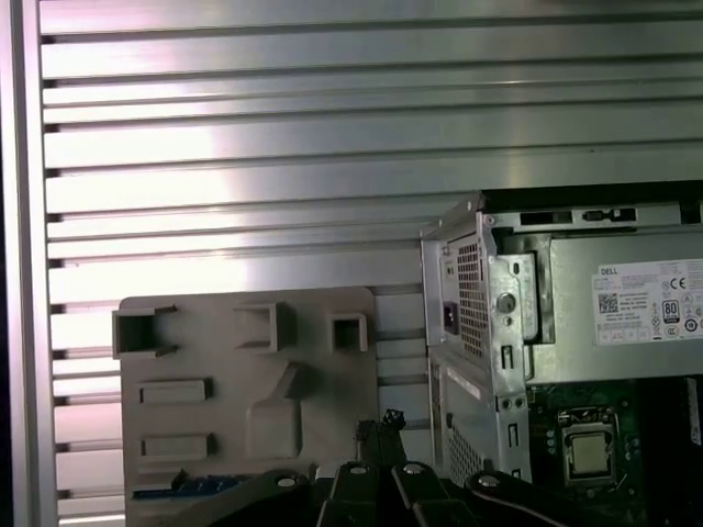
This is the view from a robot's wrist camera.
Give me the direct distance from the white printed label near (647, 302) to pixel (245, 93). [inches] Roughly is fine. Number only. 13
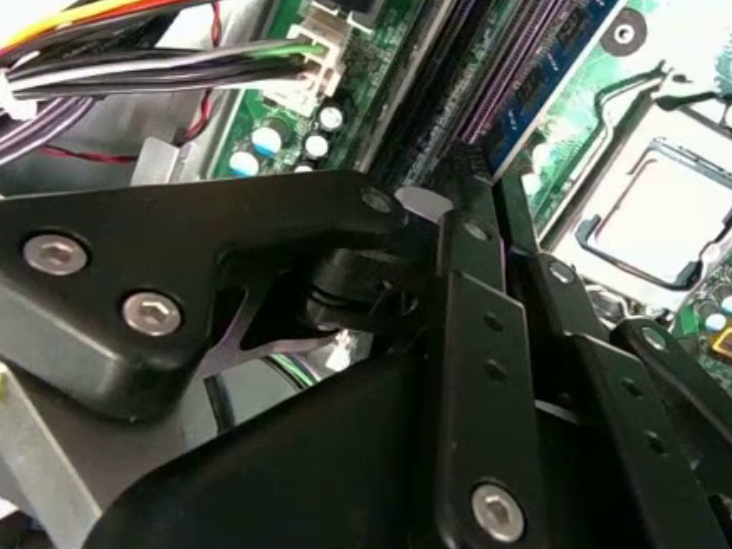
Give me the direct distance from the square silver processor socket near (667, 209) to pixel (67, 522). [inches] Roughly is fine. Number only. 6
